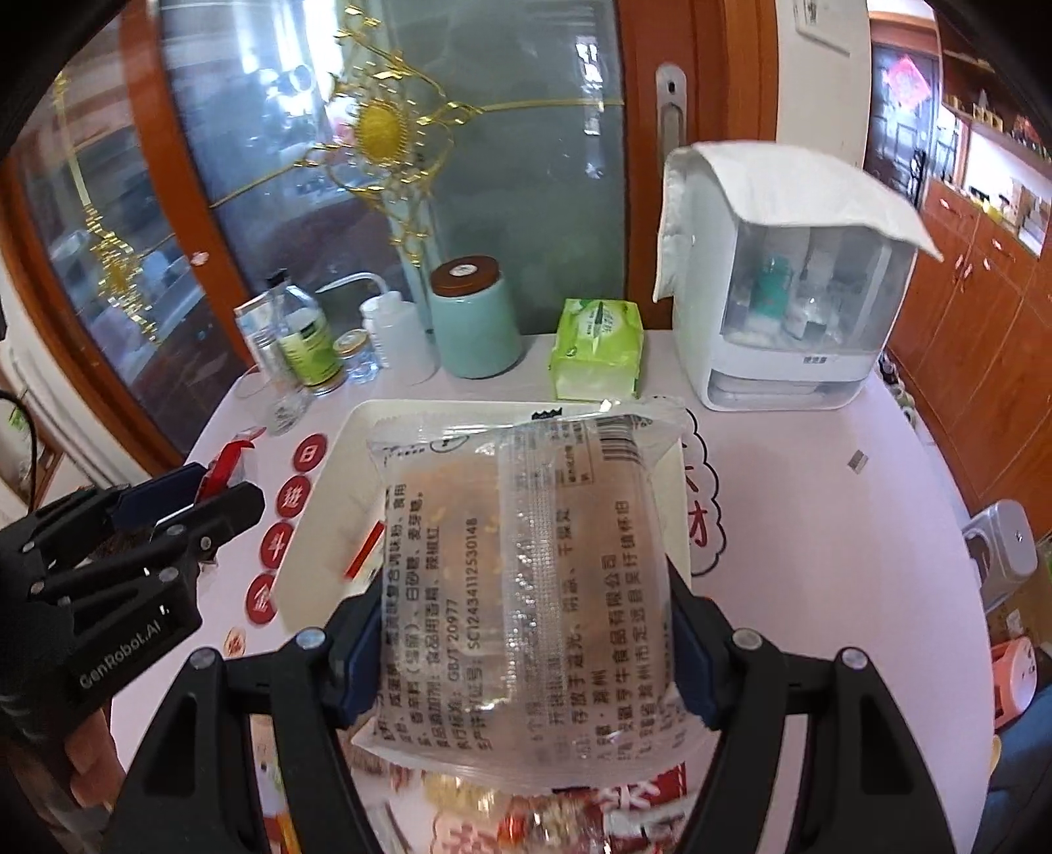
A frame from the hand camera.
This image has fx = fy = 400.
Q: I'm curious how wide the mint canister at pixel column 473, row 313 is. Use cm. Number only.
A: 10
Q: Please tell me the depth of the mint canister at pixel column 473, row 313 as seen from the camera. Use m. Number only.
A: 0.44
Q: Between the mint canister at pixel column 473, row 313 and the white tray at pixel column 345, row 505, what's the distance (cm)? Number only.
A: 25
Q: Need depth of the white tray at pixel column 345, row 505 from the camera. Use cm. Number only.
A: 37
